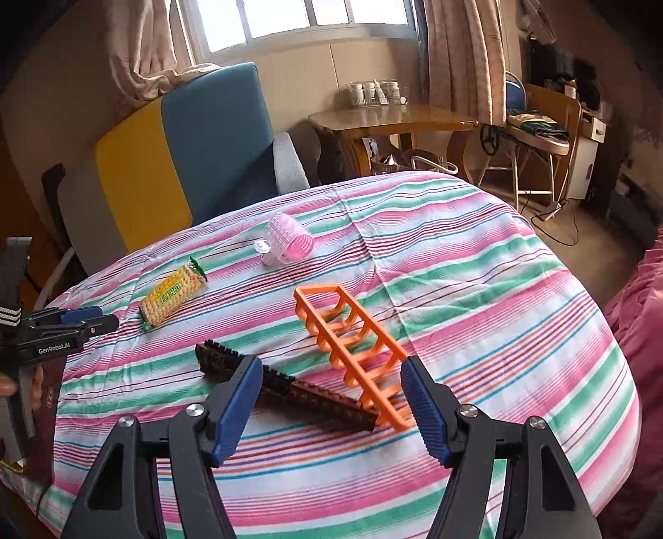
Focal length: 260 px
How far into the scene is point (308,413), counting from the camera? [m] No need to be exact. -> 0.17m
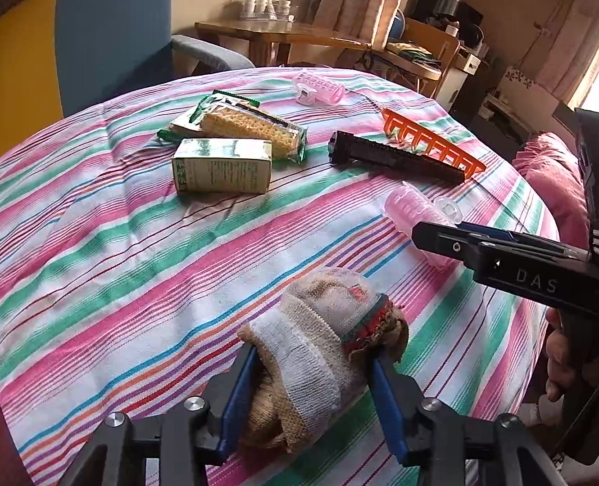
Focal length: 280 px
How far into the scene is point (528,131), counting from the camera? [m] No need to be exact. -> 1.53m
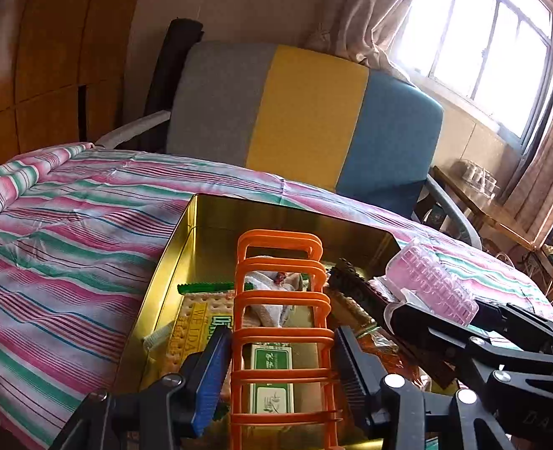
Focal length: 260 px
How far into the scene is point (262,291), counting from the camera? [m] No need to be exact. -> 0.12m
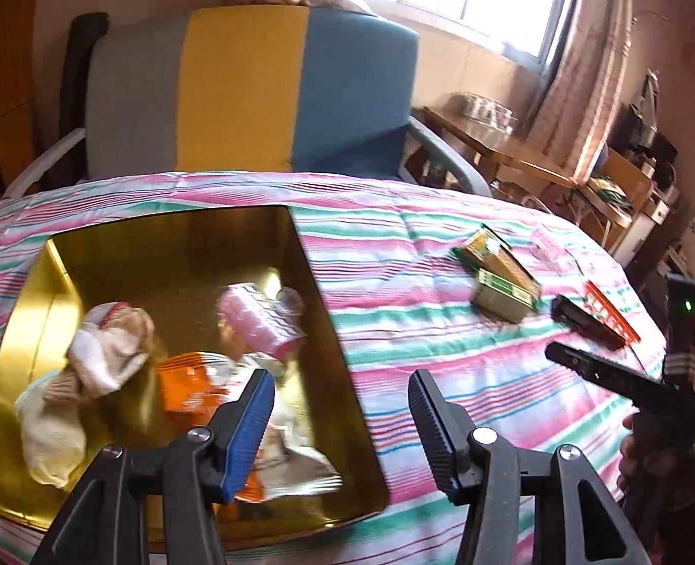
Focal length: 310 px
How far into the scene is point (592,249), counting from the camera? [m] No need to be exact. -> 0.54m
